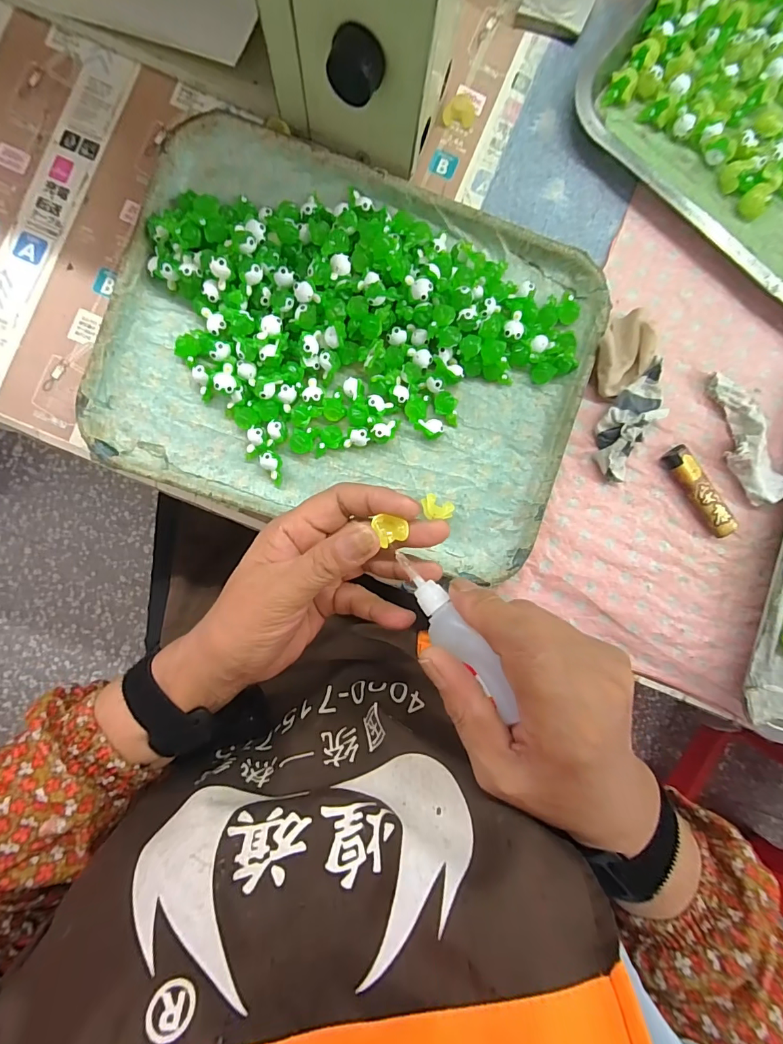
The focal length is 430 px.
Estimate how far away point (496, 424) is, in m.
0.301
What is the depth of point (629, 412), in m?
0.325
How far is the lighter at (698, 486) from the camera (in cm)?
34.3
